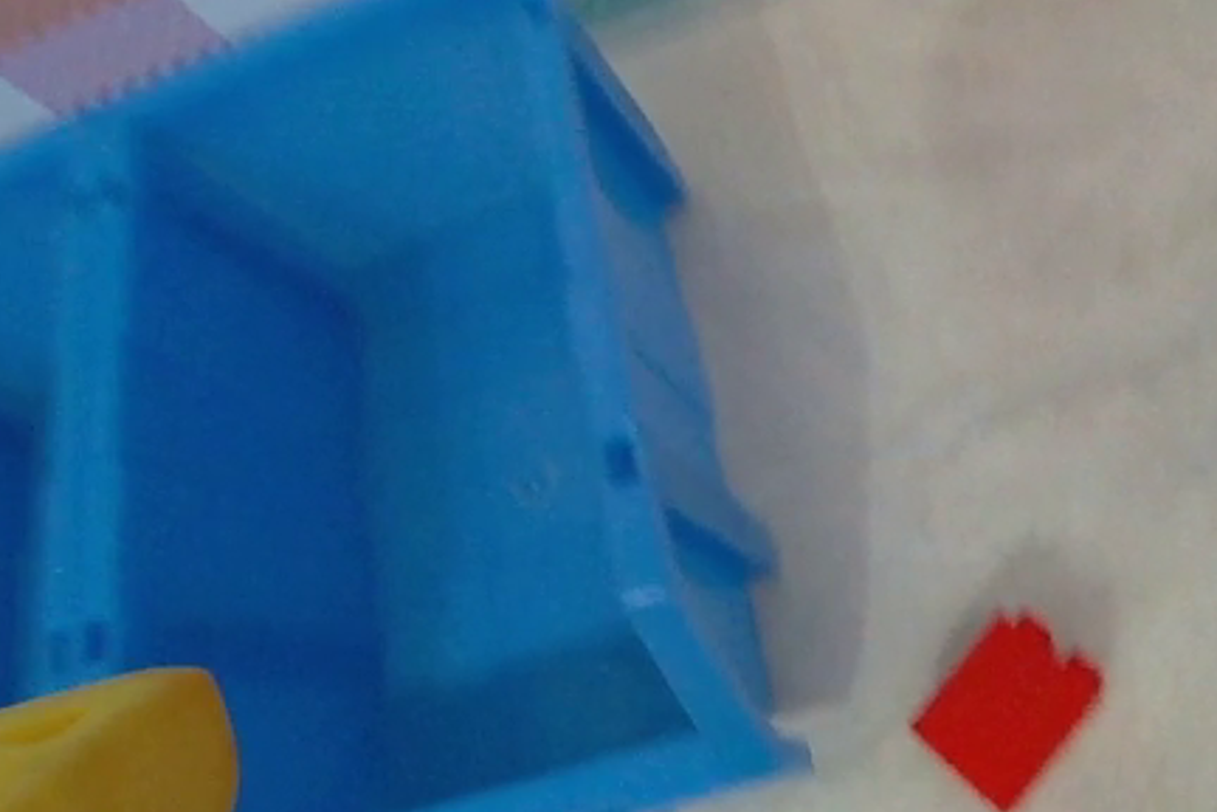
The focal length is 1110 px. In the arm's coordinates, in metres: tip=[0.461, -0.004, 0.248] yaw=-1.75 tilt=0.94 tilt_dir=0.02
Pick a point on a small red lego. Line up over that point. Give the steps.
Small red lego: pixel (1012, 703)
Spot straight below the gripper: (998, 798)
Offset right in the picture ≈ 0.005 m
Offset up in the picture ≈ 0.022 m
Picture right, in the arm's axes = (cos(yaw), sin(yaw)) = (cos(-1.75), sin(-1.75)) = (-0.178, -0.984)
Picture up, in the arm's axes = (-sin(yaw), cos(yaw)) = (0.984, -0.178)
Move = offset right × picture right + offset up × picture up = 0.005 × (-0.178, -0.984) + 0.022 × (0.984, -0.178) = (0.021, -0.009) m
Target = tip + move = (0.461, -0.004) + (0.021, -0.009) = (0.482, -0.013) m
Distance to move = √(0.021² + (-0.009)²) = 0.023 m
Lined up to begin with (within 0.02 m)? 0.023 ≥ 0.02, so no
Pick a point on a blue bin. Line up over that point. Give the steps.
Blue bin: pixel (288, 379)
Spot straight below the gripper: (998, 798)
Offset right in the picture ≈ -0.220 m
Offset up in the picture ≈ 0.133 m
Picture right, in the arm's axes = (cos(yaw), sin(yaw)) = (cos(-1.75), sin(-1.75)) = (-0.178, -0.984)
Picture up, in the arm's axes = (-sin(yaw), cos(yaw)) = (0.984, -0.178)
Move = offset right × picture right + offset up × picture up = -0.220 × (-0.178, -0.984) + 0.133 × (0.984, -0.178) = (0.170, 0.193) m
Target = tip + move = (0.461, -0.004) + (0.170, 0.193) = (0.631, 0.189) m
Distance to move = √(0.170² + 0.193²) = 0.257 m
Lined up to begin with (within 0.02 m)? 0.257 ≥ 0.02, so no
